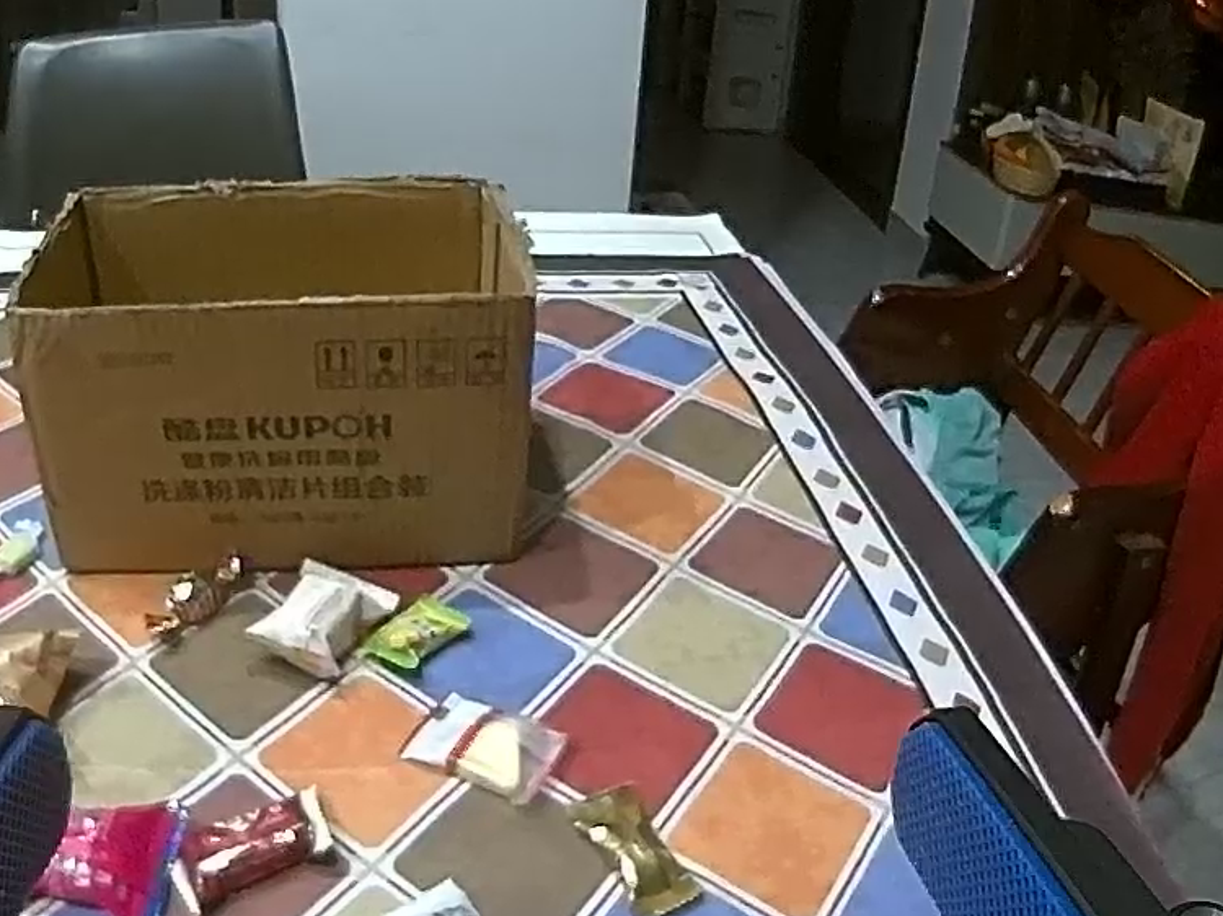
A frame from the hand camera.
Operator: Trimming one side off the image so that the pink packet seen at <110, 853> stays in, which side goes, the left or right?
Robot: right
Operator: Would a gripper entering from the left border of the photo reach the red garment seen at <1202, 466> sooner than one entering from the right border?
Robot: no
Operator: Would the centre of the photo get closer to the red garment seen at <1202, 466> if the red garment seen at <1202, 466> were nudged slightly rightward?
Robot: no
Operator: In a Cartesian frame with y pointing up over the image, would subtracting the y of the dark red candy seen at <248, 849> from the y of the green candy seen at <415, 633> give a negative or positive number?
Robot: positive
